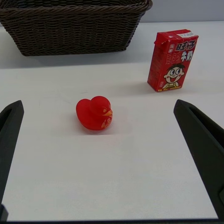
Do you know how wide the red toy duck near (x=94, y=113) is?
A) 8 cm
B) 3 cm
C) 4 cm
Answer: C
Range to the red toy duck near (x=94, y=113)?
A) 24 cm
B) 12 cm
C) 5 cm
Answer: A
